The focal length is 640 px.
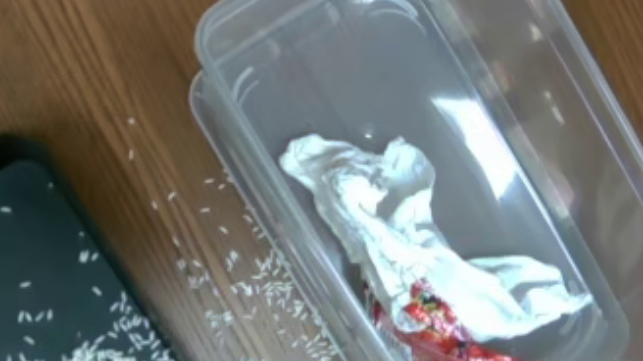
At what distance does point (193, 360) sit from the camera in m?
0.395

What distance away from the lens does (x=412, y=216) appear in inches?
15.17

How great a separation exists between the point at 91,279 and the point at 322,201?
0.151m

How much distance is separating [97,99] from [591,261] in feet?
1.180

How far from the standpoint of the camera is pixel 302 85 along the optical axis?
0.430 meters

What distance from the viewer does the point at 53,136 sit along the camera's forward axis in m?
0.386

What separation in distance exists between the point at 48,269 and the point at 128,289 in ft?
0.163

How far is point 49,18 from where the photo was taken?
39.3cm

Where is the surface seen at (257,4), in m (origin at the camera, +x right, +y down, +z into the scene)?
(-0.033, -0.087, 0.326)

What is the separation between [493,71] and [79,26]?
27.2 centimetres

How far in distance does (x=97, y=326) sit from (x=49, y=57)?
0.554 ft

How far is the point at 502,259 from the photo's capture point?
43.2 centimetres

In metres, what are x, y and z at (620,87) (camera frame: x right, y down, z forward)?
(0.222, -0.068, 0.501)

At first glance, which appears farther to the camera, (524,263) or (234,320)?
(524,263)

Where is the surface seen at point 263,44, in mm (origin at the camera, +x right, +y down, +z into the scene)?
(-39, -88, 423)

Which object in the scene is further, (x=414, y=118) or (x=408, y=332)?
(x=414, y=118)

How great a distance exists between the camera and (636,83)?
0.505 metres

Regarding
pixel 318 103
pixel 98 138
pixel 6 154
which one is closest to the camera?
pixel 6 154

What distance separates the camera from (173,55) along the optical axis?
411mm

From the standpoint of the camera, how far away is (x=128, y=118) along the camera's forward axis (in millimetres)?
399

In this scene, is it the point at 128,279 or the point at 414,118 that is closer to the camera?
the point at 128,279

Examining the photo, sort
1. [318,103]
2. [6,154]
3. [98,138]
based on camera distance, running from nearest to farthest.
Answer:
1. [6,154]
2. [98,138]
3. [318,103]

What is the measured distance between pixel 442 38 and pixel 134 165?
0.746 ft
